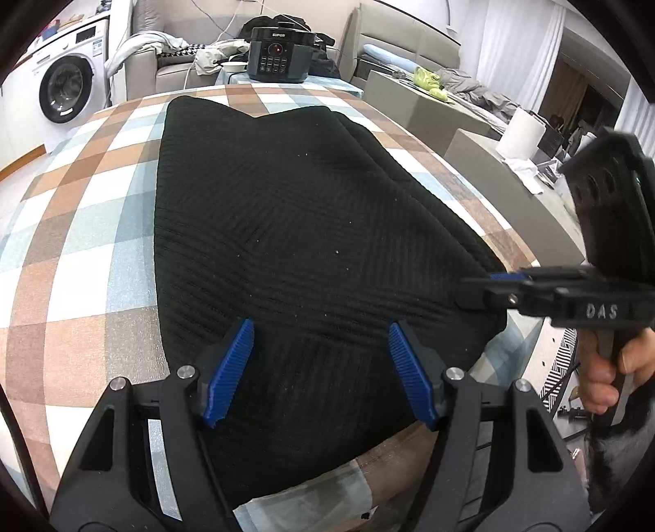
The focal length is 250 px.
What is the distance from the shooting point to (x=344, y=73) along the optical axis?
7.131 feet

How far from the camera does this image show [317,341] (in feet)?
0.453

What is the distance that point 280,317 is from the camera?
0.141 metres

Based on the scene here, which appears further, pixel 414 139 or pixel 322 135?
pixel 414 139

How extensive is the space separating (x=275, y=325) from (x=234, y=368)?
50 mm

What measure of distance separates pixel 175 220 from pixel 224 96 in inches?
17.77

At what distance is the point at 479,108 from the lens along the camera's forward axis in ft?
4.448

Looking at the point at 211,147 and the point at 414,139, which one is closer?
the point at 211,147

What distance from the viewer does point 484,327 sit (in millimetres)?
155

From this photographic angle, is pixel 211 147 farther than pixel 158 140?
No

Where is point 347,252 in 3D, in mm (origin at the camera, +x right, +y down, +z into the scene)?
(19, -5, 181)

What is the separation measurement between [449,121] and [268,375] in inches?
41.06

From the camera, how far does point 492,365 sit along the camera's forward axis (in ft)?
0.557

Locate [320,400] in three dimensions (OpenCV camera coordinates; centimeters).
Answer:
(0.0, 7.4, 11.9)

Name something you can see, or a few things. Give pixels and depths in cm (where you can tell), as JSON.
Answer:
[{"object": "checked tablecloth", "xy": [82, 228]}, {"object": "black knit garment", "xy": [295, 245], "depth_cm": 17.6}]

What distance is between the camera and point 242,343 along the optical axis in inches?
4.10

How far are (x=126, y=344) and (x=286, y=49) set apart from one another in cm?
114.7

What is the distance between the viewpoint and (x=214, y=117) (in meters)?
0.257
